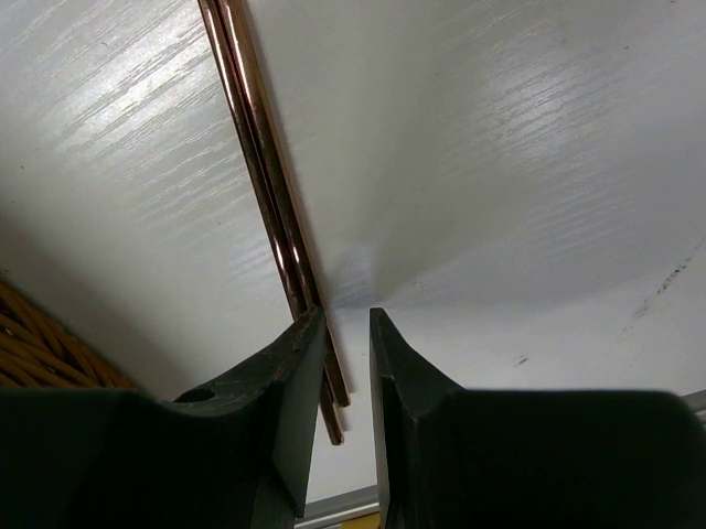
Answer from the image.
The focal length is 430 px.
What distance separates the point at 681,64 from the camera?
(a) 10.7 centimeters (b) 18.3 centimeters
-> a
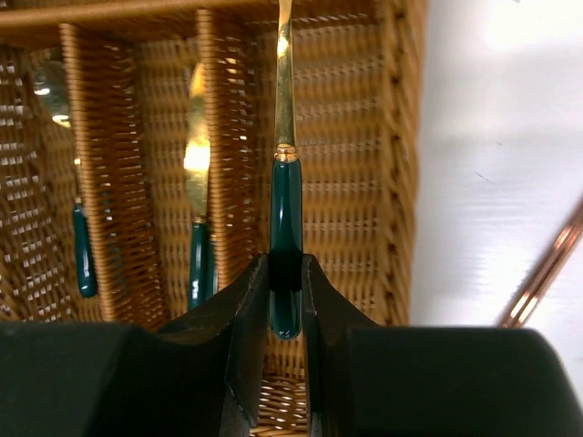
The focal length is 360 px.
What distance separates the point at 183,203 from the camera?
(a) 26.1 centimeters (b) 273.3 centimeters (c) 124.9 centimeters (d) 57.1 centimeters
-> a
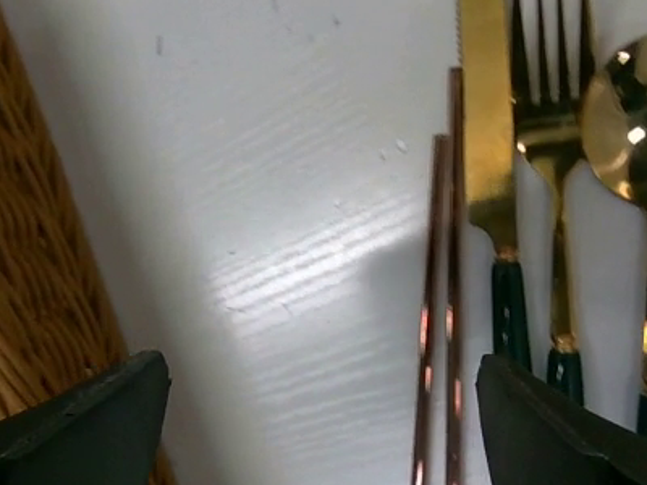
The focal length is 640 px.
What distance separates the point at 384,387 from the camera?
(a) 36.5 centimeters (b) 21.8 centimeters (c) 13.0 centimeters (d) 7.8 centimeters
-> b
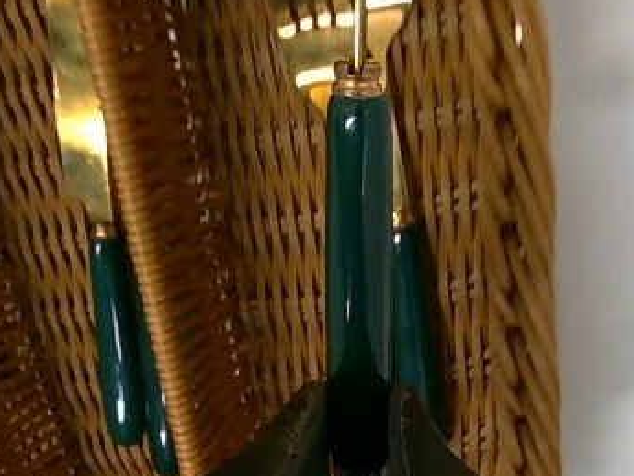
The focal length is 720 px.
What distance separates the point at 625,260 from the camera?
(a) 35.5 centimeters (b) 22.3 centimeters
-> b
